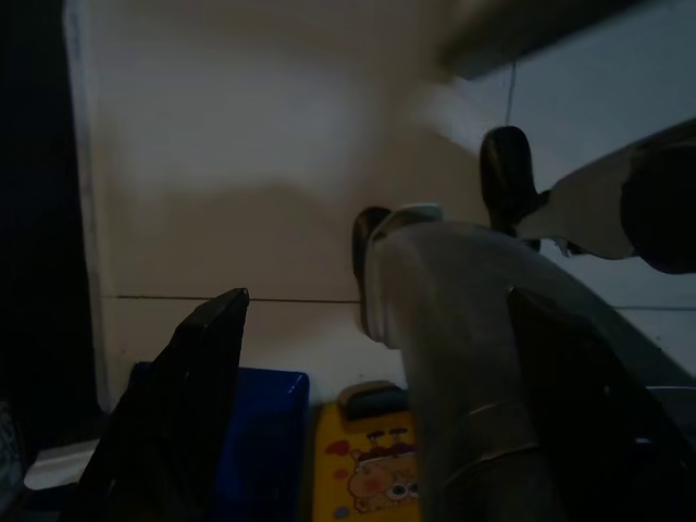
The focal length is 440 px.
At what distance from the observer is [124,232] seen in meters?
0.568

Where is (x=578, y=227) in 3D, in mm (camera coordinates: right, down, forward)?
(212, -30, 415)

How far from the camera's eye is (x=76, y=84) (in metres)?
0.515

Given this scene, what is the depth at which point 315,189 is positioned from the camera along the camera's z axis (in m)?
0.579

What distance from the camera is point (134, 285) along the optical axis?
0.587 meters

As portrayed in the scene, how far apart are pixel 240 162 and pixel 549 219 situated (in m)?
0.371

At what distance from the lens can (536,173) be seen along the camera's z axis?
0.611 meters

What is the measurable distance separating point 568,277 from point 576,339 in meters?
0.111

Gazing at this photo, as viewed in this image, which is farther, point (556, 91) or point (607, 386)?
point (556, 91)

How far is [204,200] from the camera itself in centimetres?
56.9

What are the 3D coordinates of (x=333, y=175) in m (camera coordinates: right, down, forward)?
(-0.024, -0.109, 0.577)

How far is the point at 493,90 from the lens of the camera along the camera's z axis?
574mm

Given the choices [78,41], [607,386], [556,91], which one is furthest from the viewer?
[556,91]

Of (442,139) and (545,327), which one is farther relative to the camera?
(442,139)

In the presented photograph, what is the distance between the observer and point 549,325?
91 millimetres

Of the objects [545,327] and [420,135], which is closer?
[545,327]

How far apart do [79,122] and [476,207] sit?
514mm

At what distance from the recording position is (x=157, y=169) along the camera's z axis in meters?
0.552

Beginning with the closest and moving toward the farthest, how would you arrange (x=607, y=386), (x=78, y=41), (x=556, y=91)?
1. (x=607, y=386)
2. (x=78, y=41)
3. (x=556, y=91)

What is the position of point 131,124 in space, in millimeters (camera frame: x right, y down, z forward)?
(-267, -164, 534)

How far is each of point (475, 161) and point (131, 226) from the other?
0.460m

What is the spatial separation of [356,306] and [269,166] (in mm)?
222

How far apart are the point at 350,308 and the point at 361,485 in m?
0.226
